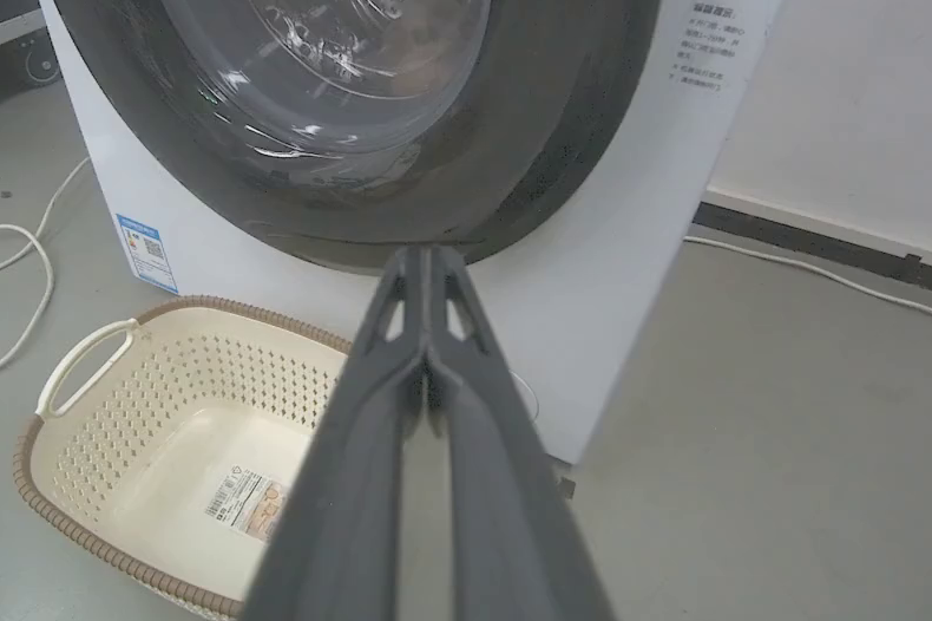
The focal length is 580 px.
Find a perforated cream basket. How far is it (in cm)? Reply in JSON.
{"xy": [159, 458], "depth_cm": 60.7}
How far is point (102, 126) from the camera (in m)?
0.614
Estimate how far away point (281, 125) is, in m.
0.509
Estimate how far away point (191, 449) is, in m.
0.619
